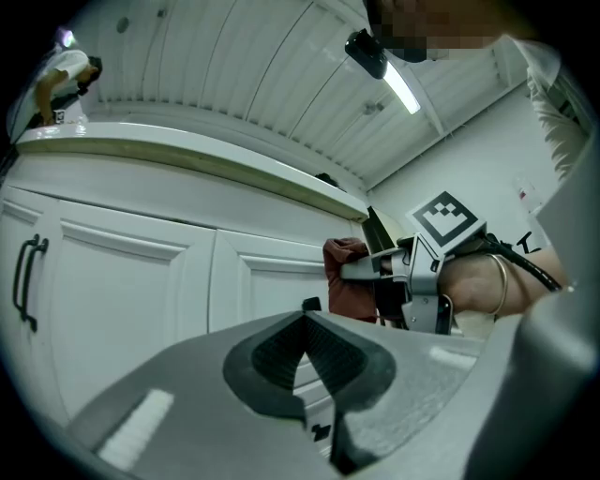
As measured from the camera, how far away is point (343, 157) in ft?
7.39

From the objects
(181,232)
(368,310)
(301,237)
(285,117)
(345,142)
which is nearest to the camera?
(181,232)

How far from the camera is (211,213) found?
18.3cm

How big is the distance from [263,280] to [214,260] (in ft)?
0.24

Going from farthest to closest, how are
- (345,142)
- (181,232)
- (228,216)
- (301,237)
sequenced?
(345,142) → (301,237) → (228,216) → (181,232)

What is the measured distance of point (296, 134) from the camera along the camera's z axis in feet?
6.25

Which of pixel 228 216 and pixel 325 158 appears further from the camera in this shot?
pixel 325 158

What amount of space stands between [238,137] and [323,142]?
4.316 ft

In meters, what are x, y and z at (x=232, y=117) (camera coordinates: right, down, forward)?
(-1.005, -1.828, 1.584)

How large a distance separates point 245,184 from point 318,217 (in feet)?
0.53

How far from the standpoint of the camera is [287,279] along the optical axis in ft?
0.70

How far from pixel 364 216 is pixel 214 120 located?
7.933ft

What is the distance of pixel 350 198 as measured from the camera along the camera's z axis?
1.107ft

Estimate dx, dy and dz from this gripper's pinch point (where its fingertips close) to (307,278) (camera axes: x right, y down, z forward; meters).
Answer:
(0.003, 0.012, 0.123)

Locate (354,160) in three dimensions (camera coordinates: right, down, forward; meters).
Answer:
(0.997, -1.471, 2.307)

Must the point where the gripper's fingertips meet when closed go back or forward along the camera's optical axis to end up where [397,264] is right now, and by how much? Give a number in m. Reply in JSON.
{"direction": "forward", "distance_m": 0.034}

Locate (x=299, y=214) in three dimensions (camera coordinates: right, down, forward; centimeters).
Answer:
(-0.2, -5.2, 27.6)

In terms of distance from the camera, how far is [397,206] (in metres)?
2.21

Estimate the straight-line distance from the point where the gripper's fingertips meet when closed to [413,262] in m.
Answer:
0.11

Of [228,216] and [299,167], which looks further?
[299,167]

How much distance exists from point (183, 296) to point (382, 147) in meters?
2.94

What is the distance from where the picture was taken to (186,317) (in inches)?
4.81

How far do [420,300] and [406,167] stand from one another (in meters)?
3.08

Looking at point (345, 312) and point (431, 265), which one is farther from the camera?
point (345, 312)

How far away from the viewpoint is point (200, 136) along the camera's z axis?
173 mm

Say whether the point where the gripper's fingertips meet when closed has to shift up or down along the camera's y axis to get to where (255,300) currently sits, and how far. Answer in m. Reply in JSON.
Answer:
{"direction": "down", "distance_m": 0.027}

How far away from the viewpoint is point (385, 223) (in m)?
1.75
